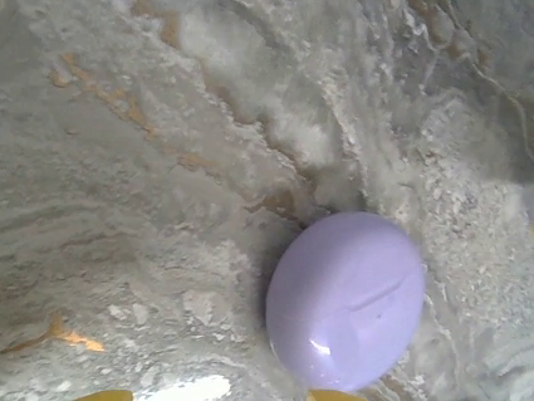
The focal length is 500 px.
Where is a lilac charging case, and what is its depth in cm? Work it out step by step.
Position in the image: (347, 285)
Edges: (289, 369), (403, 231)
Apparent size = √((403 - 289)² + (369 - 231)²) = 179 px
Real size ≈ 4.7 cm
Depth = focal length × real size / apparent size = 500 × 4.7 / 179 = 13.1 cm
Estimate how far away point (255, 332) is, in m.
0.135
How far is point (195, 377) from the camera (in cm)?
12.7
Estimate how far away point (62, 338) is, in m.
0.107
